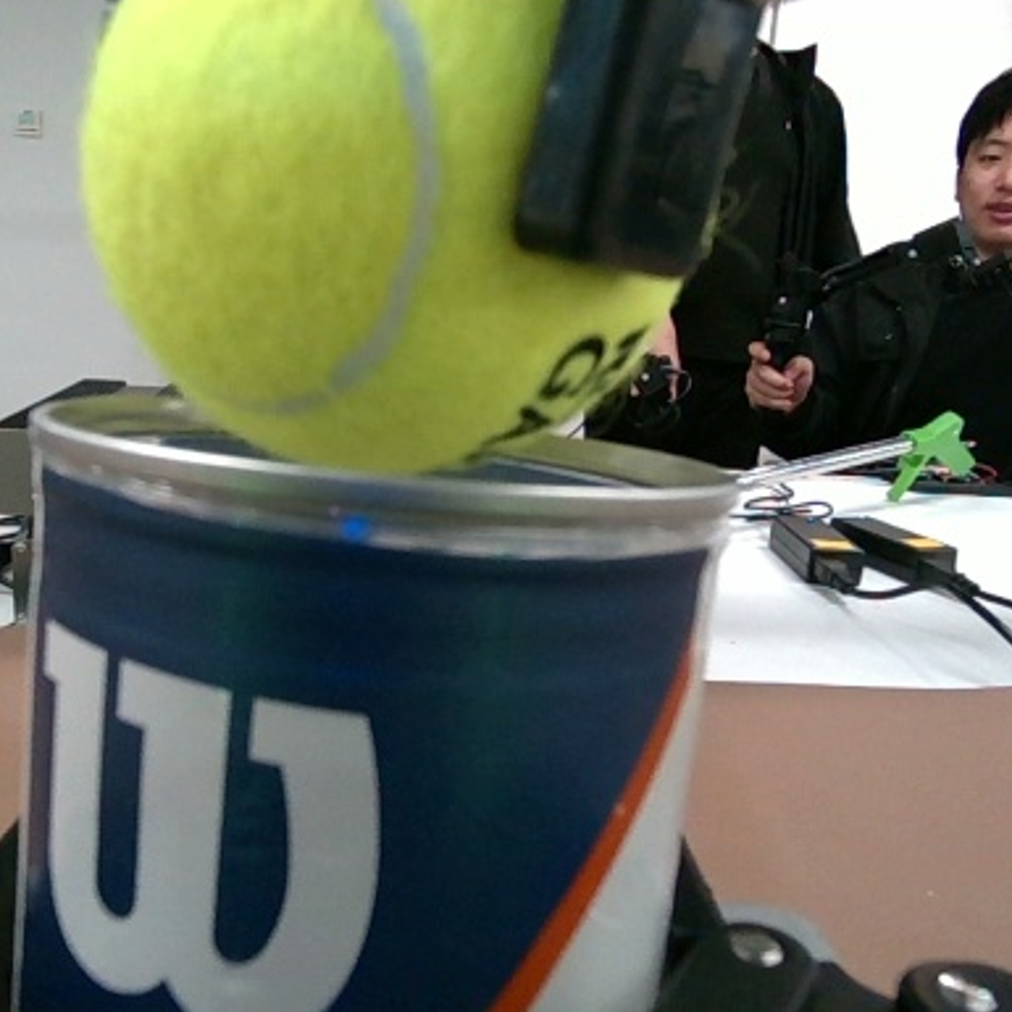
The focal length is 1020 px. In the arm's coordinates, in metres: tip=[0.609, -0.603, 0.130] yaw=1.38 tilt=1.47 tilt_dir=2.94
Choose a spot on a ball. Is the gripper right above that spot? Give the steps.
Ball: pixel (361, 153)
Where the gripper would land: below the image
Error right in the image ~ -0.001 m
Error up in the image ~ -0.069 m (measured parallel to the ground, though from here the point appears above the landing spot)
Image right, in the arm's axes = (cos(yaw), sin(yaw)) = (cos(1.38), sin(1.38)) = (0.190, 0.982)
Image up, in the arm's axes = (-sin(yaw), cos(yaw)) = (-0.982, 0.190)
Move = error right * image right + error up * image up = -0.001 * (0.190, 0.982) + (-0.069) * (-0.982, 0.190) = (0.068, -0.014) m
Goal = tip + move = (0.609, -0.603) + (0.068, -0.014) = (0.677, -0.617) m
Distance to move = sqrt(0.068**2 + (-0.014)**2) = 0.069 m
Lined up (within 0.02 m)? 0.069 >= 0.02, so no
